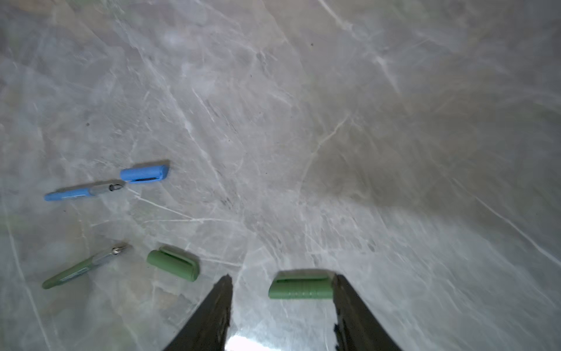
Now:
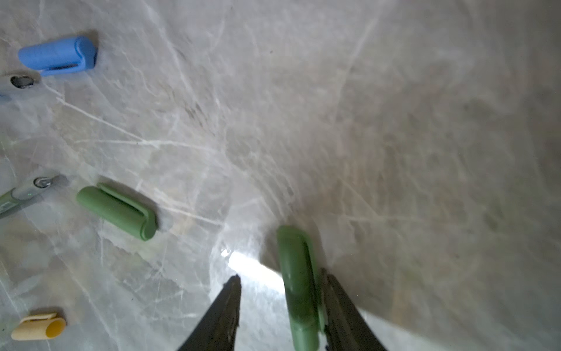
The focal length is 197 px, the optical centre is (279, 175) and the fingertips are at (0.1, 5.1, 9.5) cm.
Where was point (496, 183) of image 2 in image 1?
[369, 229]
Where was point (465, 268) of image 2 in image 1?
[366, 272]
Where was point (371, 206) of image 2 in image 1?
[320, 245]
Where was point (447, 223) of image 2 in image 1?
[354, 250]
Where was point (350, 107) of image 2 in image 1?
[304, 197]
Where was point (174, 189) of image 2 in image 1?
[211, 246]
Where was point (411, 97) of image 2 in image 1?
[329, 193]
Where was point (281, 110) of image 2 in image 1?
[272, 200]
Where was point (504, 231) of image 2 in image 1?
[377, 251]
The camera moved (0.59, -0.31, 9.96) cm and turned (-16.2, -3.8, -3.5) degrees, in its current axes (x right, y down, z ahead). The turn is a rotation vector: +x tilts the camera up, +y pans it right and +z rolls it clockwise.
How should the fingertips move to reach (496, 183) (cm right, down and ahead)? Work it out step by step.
Match in image 1: (369, 229)
Lens distortion: small
With the camera's turn undone = (369, 229) rotated by (16.2, 3.8, 3.5) degrees = (380, 178)
Parallax in x = 380 - 496 = -116 px
Pixels from centre = 380 - 279 = 101 px
Depth = (focal length * move right - pixels from centre * move ahead) / parallax = (197 * 0.59 - 101 * 9.96) / (-116) = (116.23 - 1005.96) / (-116) = -889.73 / (-116) = 7.7 cm
Right of the camera = (x - centre x) * depth / focal length = (496 - 279) * 7.7 / 197 = 8.5 cm
Down from the camera = (y - centre y) * depth / focal length = (183 - 175) * 7.7 / 197 = 0.3 cm
Offset = (right, down, depth) - fingertips = (8.5, 0.3, 7.7) - (0.1, 5.1, 9.5) = (8.4, -4.8, -1.8) cm
Between the fingers? no
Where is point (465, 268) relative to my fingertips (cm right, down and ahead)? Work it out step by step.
Match in image 1: (366, 272)
Lens distortion: small
With the camera's turn undone = (366, 272) rotated by (16.2, 3.8, 3.5) degrees = (369, 217)
Parallax in x = 369 - 465 = -96 px
Pixels from centre = 369 - 279 = 90 px
Depth = (focal length * move right - pixels from centre * move ahead) / parallax = (197 * 0.59 - 90 * 9.96) / (-96) = (116.23 - 896.4) / (-96) = -780.17 / (-96) = 8.1 cm
Right of the camera ≈ 7.7 cm
Down from the camera ≈ 3.6 cm
Offset = (right, down, depth) - fingertips = (7.7, 3.6, 8.1) - (0.1, 5.1, 9.5) = (7.6, -1.5, -1.4) cm
Between the fingers? no
